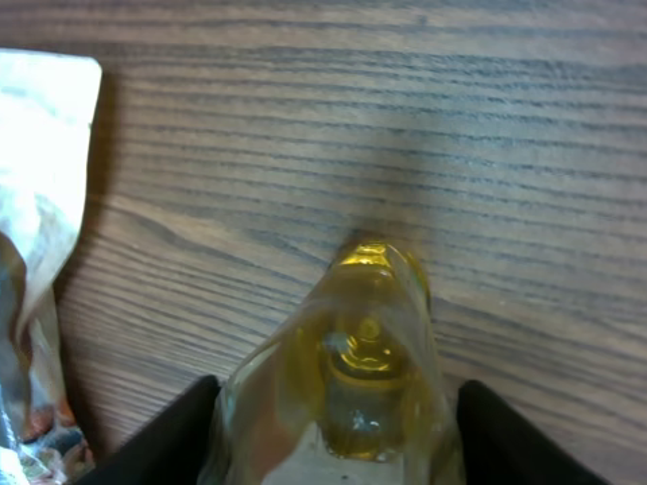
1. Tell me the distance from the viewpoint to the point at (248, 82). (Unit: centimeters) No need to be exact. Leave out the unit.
19
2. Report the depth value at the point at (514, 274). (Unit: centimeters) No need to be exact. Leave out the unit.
18
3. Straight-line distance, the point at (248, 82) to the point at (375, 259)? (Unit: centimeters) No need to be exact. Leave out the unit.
9
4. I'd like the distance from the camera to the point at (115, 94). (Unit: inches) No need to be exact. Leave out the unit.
8
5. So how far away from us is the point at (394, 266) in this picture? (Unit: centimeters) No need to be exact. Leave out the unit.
18
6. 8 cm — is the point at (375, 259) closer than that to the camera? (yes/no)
No
